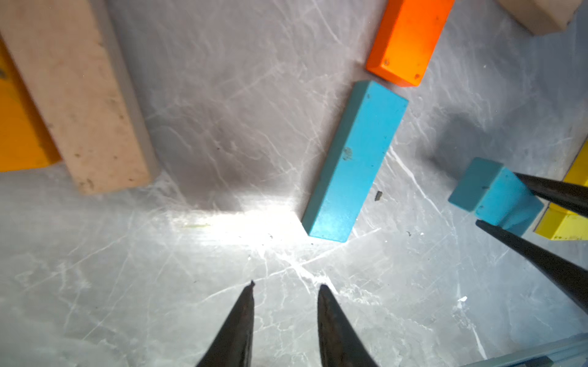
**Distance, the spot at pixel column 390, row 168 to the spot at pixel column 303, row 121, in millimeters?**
73 millimeters.

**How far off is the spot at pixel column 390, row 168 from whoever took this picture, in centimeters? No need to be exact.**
15 centimeters.

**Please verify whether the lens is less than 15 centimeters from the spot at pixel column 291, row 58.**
Yep.

